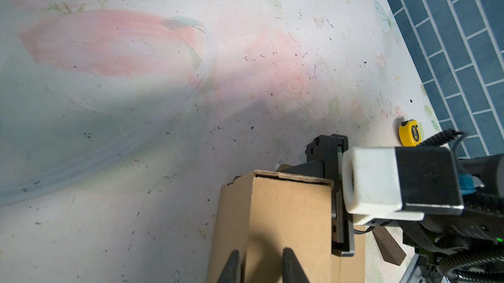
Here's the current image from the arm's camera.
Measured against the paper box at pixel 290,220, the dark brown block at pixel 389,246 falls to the right in the image.
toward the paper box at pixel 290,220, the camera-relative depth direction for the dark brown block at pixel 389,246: closer
